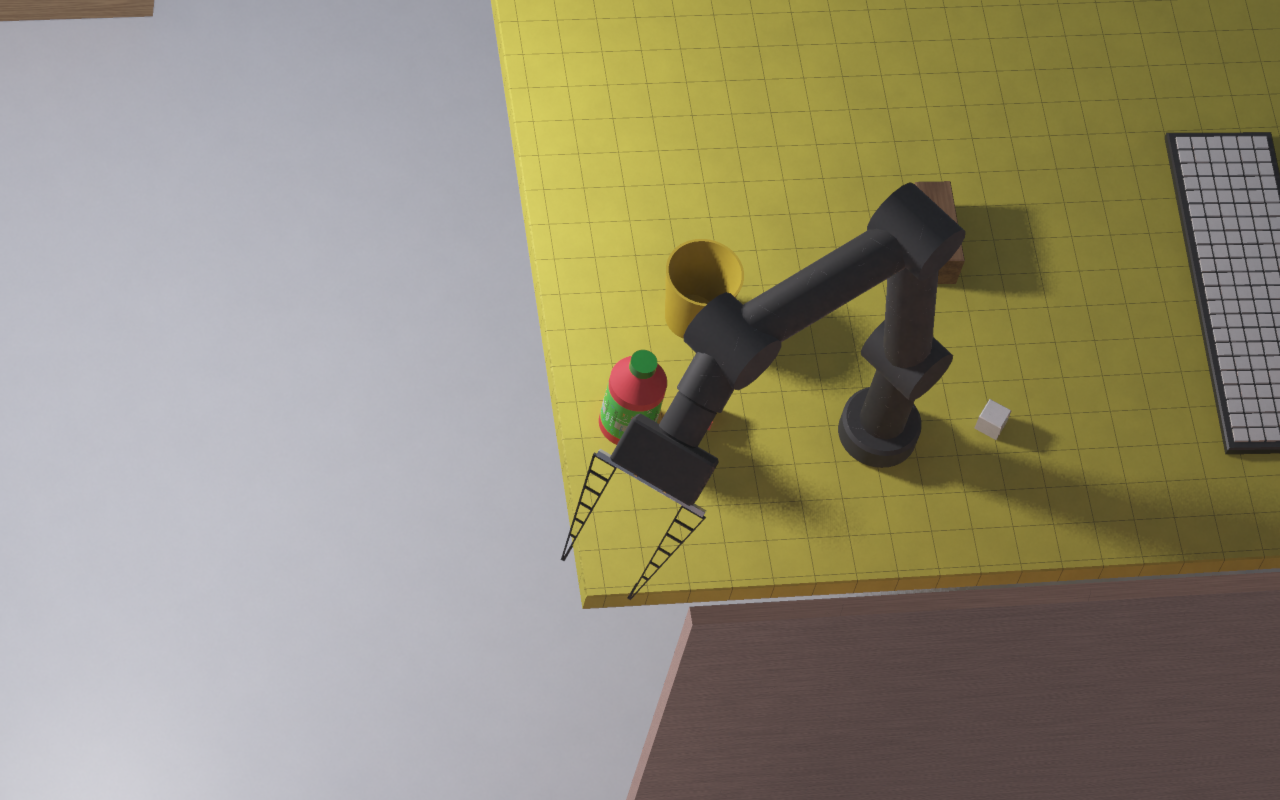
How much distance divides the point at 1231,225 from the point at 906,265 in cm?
80.0

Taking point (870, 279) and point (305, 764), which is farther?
point (305, 764)

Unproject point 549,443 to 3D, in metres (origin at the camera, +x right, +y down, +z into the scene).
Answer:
(-0.117, 0.056, 5.748)

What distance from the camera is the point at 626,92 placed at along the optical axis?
17.131 ft

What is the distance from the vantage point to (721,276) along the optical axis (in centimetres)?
504.6

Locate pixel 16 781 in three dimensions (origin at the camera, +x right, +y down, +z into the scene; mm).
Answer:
(-755, 462, 5399)

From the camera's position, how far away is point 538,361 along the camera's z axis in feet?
19.05

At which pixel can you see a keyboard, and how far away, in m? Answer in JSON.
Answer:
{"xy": [1235, 274], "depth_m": 5.194}

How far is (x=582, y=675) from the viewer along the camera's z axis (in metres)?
5.58

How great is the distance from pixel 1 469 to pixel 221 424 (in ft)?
0.94

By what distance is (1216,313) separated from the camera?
5.17 metres

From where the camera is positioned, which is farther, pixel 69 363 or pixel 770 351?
pixel 69 363

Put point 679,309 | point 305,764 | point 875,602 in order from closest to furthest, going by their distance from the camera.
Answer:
1. point 875,602
2. point 679,309
3. point 305,764

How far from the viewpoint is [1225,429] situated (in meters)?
5.09

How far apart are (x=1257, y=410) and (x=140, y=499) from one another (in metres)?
1.44

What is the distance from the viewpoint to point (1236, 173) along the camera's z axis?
17.284 ft

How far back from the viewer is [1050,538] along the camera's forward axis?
4996 mm

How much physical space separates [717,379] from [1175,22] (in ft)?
3.62

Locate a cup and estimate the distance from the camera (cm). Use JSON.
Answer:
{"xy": [698, 280], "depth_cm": 506.8}
